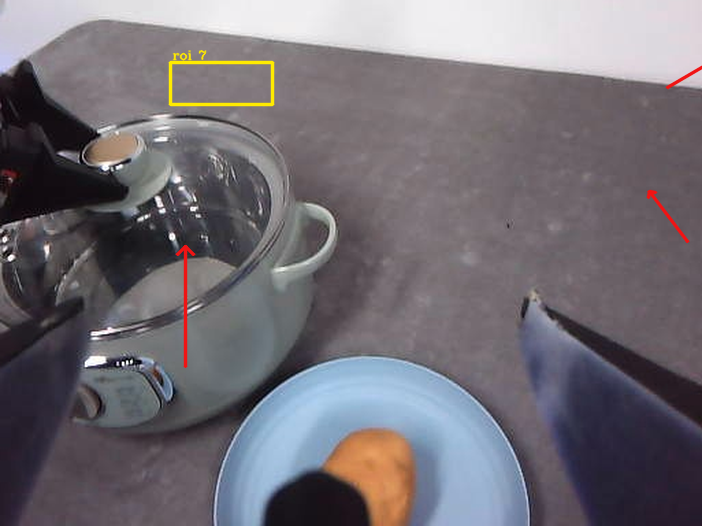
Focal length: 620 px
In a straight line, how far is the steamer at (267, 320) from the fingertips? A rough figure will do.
12 inches
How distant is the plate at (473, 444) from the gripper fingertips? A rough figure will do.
14 inches
